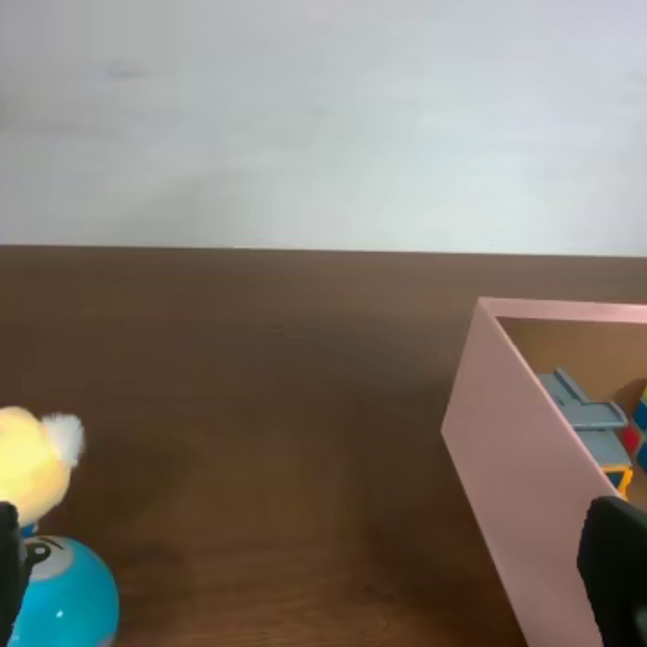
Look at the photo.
[request] Is the blue ball neither left of the centre nor in the exact middle of the photo?
[reply] no
[request] If you read the photo like a line of English text, does the blue ball come before or after the middle?
[reply] before
